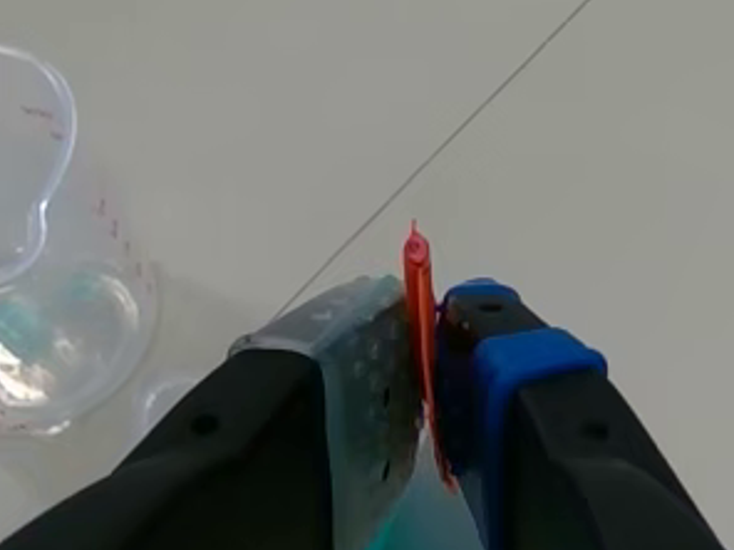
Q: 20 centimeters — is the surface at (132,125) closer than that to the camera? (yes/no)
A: No
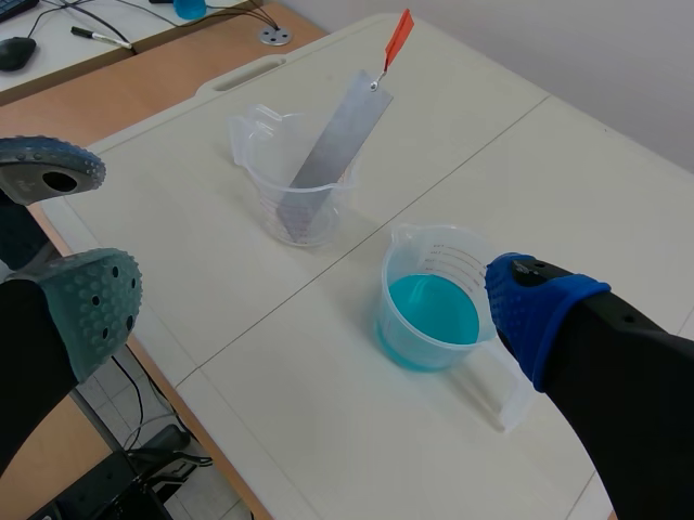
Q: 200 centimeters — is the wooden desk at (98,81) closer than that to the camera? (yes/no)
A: Yes
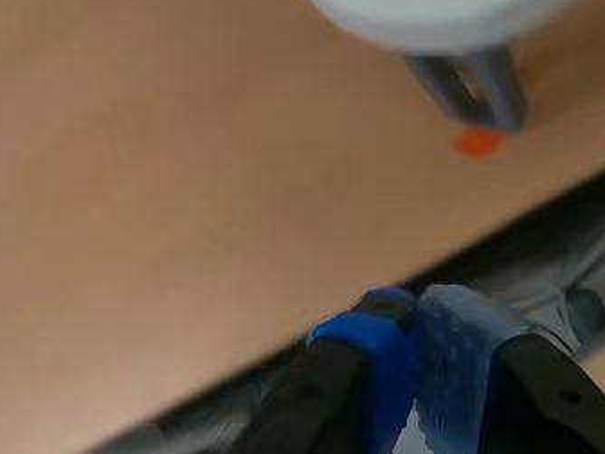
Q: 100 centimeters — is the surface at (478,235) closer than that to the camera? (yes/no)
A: Yes
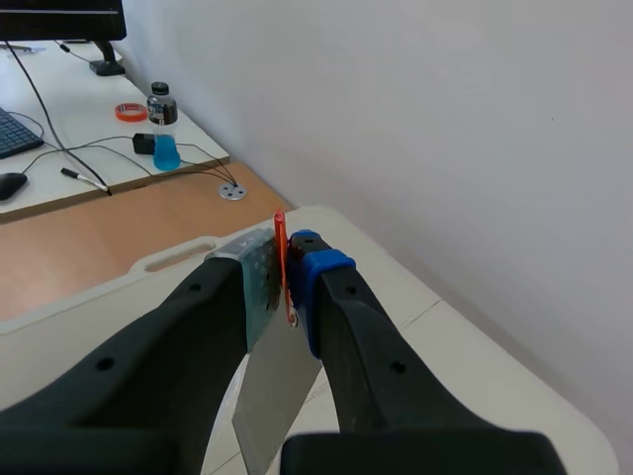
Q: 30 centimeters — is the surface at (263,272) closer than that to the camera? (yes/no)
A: Yes
